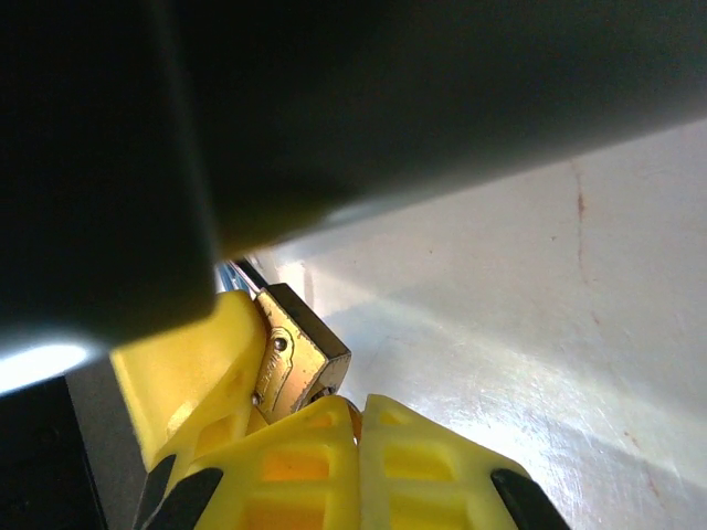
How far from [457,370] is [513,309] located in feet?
0.12

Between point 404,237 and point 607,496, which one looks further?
point 404,237

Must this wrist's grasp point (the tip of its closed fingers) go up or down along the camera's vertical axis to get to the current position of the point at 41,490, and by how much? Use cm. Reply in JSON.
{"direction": "down", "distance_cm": 2.7}

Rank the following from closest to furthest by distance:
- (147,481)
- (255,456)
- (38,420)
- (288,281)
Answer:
1. (255,456)
2. (147,481)
3. (38,420)
4. (288,281)

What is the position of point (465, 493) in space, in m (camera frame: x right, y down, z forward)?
(0.016, 0.031, 0.058)

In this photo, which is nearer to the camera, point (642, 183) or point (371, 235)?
point (642, 183)

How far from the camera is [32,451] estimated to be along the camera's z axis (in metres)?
0.12

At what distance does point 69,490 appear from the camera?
0.12 m

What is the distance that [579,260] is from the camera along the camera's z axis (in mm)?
84

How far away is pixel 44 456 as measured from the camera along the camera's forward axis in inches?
4.69

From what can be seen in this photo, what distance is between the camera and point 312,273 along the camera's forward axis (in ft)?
0.75

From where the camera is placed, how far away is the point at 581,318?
8.8 centimetres

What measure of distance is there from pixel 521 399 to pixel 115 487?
0.10 metres

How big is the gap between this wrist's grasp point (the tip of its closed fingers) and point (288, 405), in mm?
16

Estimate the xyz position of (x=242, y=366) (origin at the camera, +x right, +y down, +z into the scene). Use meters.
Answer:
(-0.024, 0.023, 0.096)

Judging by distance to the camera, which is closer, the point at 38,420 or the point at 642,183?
the point at 642,183

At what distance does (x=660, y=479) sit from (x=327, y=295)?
0.15 m

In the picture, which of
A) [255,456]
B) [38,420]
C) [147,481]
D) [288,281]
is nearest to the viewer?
[255,456]

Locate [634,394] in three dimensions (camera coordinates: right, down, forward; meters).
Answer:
(0.055, 0.025, 0.082)

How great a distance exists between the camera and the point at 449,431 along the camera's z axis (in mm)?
75

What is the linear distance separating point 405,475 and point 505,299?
5.1 centimetres

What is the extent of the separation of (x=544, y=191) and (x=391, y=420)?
0.05 metres

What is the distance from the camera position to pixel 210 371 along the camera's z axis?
0.311 feet

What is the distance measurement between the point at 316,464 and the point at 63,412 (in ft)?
0.30

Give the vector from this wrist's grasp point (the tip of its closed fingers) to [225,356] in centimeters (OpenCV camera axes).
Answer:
(-2.9, -1.4, 0.2)

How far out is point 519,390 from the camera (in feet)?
0.36

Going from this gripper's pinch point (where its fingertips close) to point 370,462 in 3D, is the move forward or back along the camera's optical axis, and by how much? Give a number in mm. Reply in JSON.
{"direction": "back", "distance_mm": 28}
